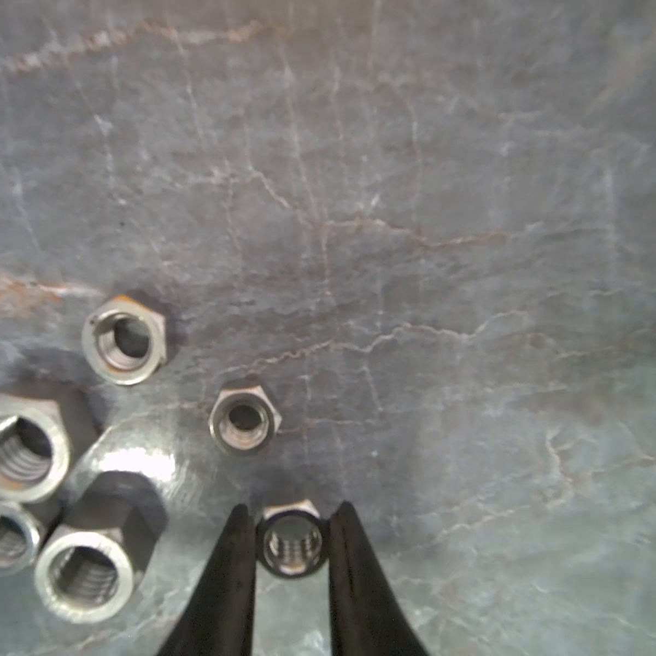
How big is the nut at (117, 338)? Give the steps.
Actual size ≈ 2.0 cm
Edges: (85, 322), (164, 362)
Size in pixels = √((164 − 85)² + (362 − 322)²) = 89 px
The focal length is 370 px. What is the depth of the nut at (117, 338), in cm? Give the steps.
Distance = focal length × actual size ÷ size in pixels = 370 × 2.0 ÷ 89 = 8.3 cm
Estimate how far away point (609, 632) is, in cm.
11.3
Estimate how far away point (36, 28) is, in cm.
7.9
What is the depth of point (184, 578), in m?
0.102
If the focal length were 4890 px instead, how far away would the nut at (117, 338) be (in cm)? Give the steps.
Distance = focal length × actual size ÷ size in pixels = 4890 × 2.0 ÷ 89 = 109.9 cm
